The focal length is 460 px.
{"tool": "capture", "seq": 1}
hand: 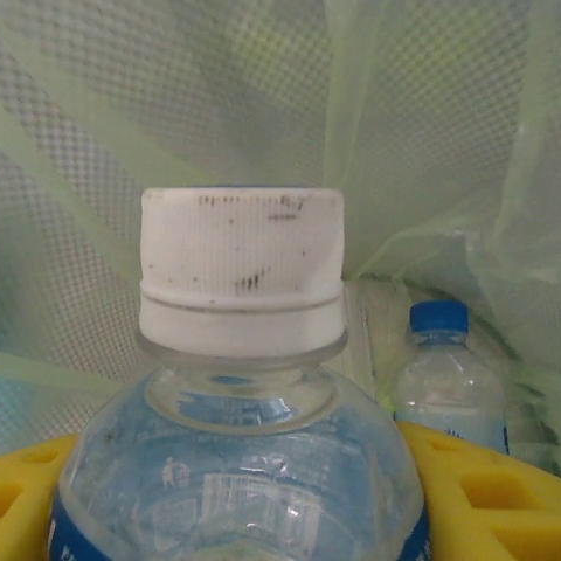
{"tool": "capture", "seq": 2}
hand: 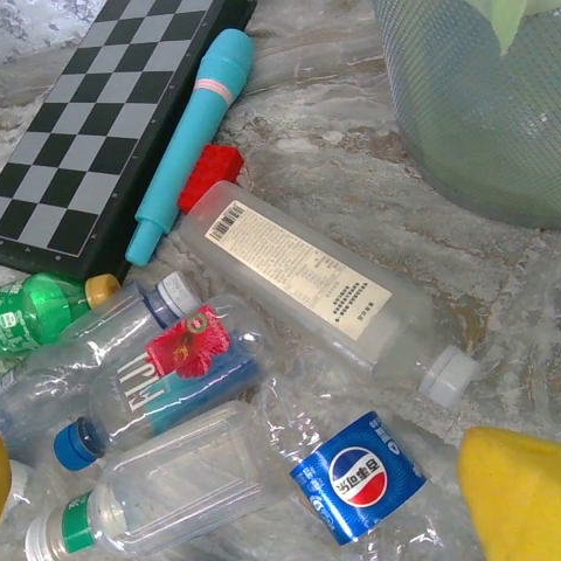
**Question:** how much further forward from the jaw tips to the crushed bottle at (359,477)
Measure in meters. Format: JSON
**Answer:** {"answer_m": 0.085}

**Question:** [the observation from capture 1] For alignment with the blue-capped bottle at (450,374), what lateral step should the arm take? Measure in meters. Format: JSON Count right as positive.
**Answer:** {"right_m": 0.122}

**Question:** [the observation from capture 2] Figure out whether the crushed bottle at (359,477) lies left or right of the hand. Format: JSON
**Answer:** {"answer": "right"}

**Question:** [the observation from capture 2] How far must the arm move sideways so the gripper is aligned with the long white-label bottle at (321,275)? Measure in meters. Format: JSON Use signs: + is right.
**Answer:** {"right_m": 0.053}

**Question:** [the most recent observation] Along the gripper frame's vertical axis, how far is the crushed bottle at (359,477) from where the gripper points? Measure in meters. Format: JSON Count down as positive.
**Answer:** {"down_m": 0.104}

